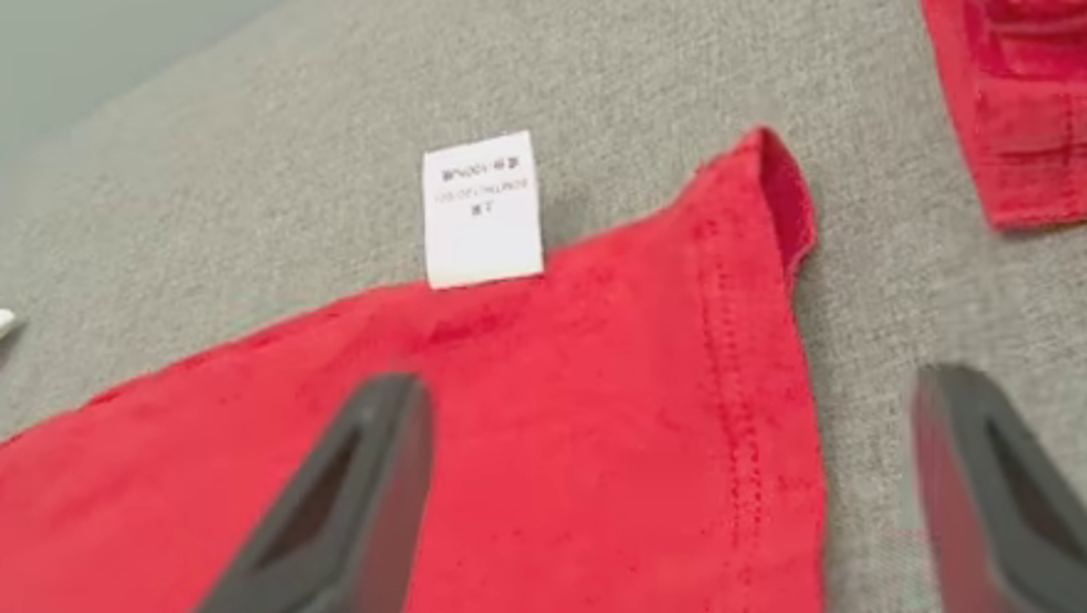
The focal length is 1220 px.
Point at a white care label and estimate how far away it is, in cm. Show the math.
Location: (478, 179)
Endpoints: (470, 143), (489, 281)
Size in the image = sqrt((489 - 470)**2 + (281 - 143)**2) = 139 px
Physical size ~ 3.0 cm
Distance from the camera = focal length * physical size / size in the image = 1220 * 3.0 / 139 = 26.3 cm
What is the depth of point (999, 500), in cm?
8.7
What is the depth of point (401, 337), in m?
0.26
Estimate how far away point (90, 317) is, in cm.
36.0
